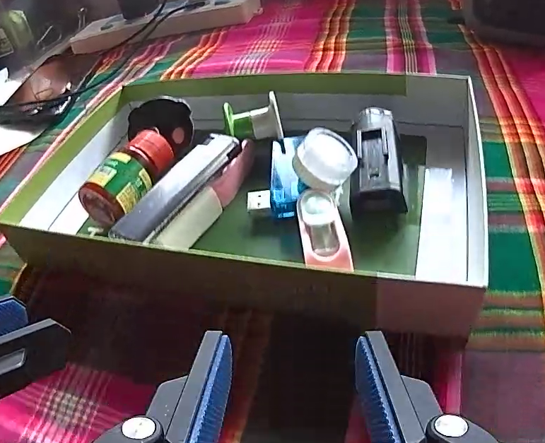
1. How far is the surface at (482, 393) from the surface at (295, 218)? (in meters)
0.121 meters.
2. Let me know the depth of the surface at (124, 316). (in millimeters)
192 millimeters.
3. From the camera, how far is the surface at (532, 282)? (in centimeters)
16.2 centimeters.
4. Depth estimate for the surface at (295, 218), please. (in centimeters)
21.5 centimeters.
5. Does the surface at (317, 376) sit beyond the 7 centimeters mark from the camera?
Yes.
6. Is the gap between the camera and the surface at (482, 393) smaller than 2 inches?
No.
